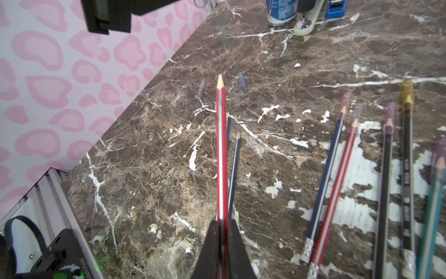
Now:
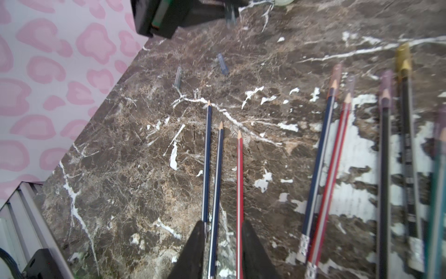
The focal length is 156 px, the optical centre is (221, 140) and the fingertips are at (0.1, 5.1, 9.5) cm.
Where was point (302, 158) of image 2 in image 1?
[311, 172]
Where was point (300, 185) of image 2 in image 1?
[307, 195]
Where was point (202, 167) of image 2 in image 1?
[218, 170]
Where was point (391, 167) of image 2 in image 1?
[391, 187]
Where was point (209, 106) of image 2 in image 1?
[228, 117]
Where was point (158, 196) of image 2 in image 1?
[176, 192]
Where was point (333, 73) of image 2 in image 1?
[343, 100]
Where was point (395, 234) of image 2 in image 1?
[391, 246]
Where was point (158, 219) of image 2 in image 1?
[175, 212]
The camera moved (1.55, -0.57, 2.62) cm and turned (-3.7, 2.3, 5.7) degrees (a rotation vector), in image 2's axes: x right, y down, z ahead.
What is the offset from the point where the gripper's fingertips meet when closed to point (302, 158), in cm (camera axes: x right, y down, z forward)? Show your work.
Same point in image 1: (311, 172)
Lens distortion: small
Corrected for the turn = (311, 172) rotated by (3.7, -2.3, -5.7) degrees = (304, 153)
Parallax in y = 153 - 158 = -5 px, too small to triangulate
Estimated depth ≈ 16.7 cm
Right of the camera = (x - centre x) × depth / focal length = (302 - 221) × 16.7 / 156 = 8.7 cm
Down from the camera = (y - centre y) × depth / focal length = (158 - 140) × 16.7 / 156 = 1.9 cm
From the fingertips = (right, down, depth) - fingertips = (8.7, 1.9, 16.7) - (0.1, 5.1, 9.5) = (8.6, -3.2, 7.2) cm
Would closing now pinch that exact spot? no
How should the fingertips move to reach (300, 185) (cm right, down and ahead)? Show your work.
Same point in image 1: (307, 195)
Lens distortion: small, but non-square pixels can throw off triangulation
Estimated depth ≈ 15.8 cm
Right of the camera ≈ 8.0 cm
Down from the camera ≈ 4.2 cm
From the fingertips = (right, down, depth) - fingertips = (8.0, 4.2, 15.8) - (0.1, 5.1, 9.5) = (7.9, -0.9, 6.3) cm
Would closing now pinch that exact spot? no
